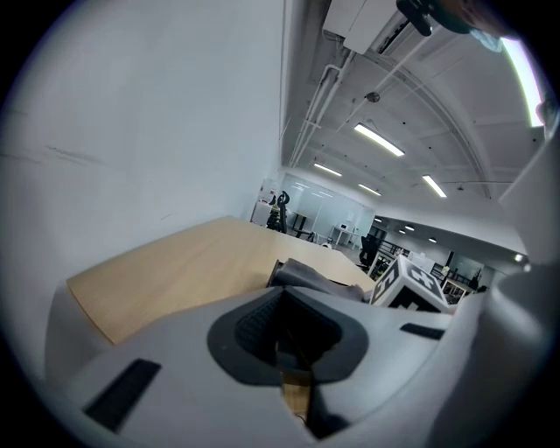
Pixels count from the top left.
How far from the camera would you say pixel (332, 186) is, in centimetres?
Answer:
480.7 centimetres
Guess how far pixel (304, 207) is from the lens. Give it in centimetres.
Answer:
493.9 centimetres
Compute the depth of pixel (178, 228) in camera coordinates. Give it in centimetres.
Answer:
47.9 centimetres
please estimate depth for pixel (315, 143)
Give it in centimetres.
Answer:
414.3 centimetres
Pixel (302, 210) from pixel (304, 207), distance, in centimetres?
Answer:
14.1 centimetres
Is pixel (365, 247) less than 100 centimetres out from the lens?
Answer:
No
